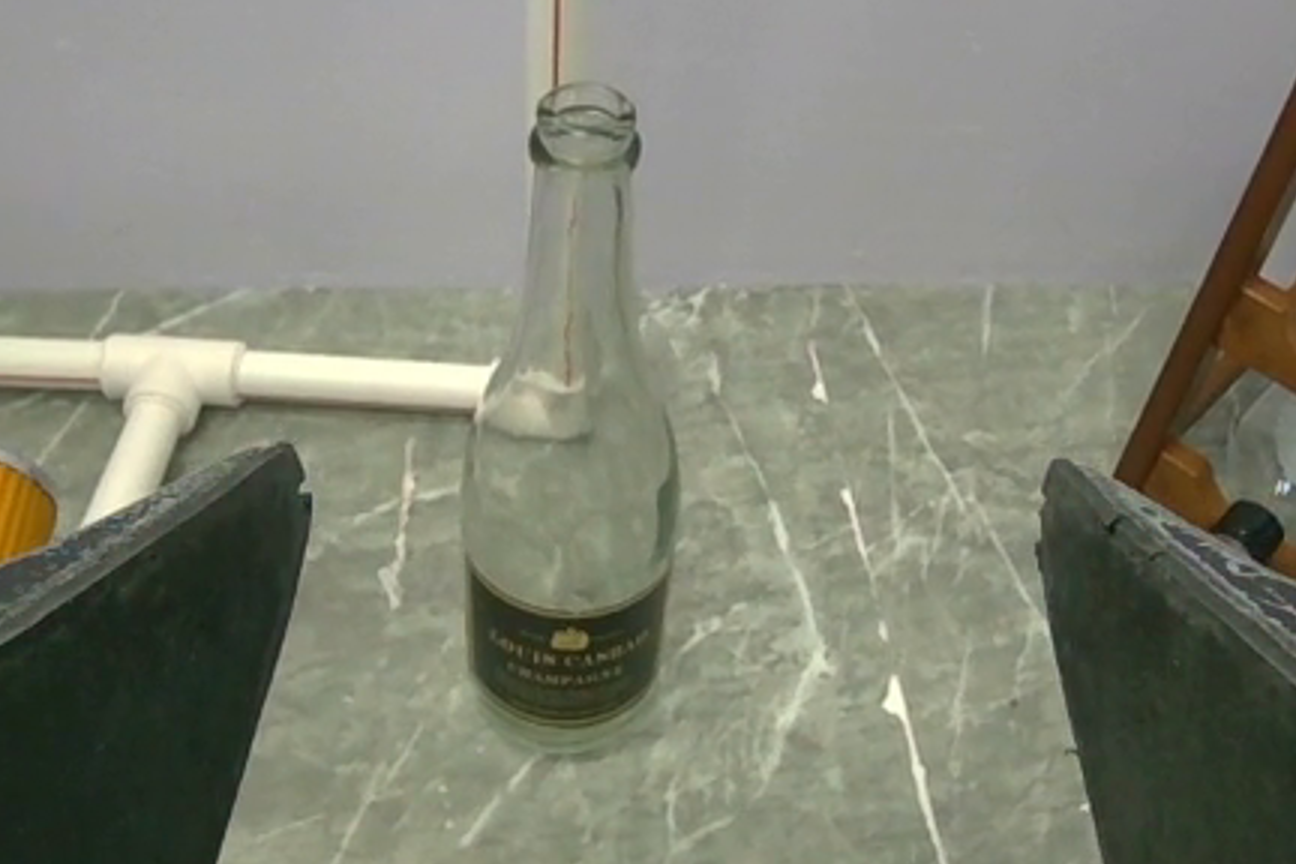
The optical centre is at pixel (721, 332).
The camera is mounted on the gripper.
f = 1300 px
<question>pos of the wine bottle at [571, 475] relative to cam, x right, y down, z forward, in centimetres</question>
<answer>[-5.2, 4.9, 44.3]</answer>
